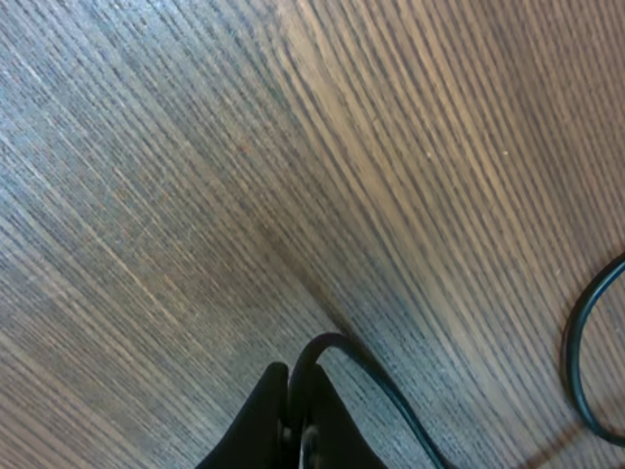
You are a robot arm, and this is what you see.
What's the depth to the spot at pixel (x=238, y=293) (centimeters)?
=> Depth: 11.0 cm.
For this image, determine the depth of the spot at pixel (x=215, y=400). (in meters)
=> Roughly 0.117 m from the viewpoint.
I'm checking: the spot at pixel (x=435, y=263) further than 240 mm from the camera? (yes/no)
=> No.
